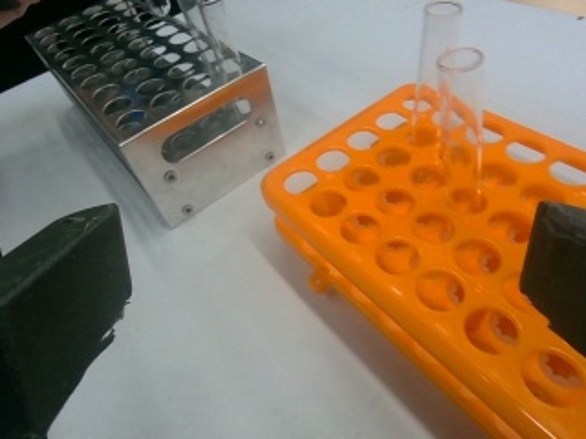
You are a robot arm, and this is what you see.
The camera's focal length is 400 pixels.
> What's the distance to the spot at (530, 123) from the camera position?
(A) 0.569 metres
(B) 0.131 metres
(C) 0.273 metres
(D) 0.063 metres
(C)
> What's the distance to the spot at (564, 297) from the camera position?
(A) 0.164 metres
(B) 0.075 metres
(B)
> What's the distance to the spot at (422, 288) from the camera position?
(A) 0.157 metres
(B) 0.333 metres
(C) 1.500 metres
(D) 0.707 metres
(A)
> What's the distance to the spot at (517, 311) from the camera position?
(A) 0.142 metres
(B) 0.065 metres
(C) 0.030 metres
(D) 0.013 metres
(A)
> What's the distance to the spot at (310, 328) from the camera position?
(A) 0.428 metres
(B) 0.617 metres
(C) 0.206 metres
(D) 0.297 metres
(C)
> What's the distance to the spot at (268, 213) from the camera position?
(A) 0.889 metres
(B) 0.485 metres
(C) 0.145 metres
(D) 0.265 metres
(D)
